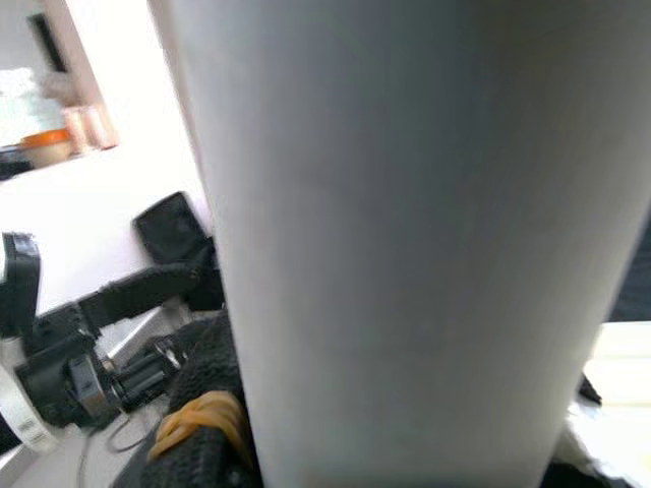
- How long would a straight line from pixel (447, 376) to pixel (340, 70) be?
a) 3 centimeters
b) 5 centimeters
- b
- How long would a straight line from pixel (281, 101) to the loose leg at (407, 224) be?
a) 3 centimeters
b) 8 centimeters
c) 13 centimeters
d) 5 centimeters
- a
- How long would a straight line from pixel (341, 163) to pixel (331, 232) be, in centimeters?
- 1 centimeter
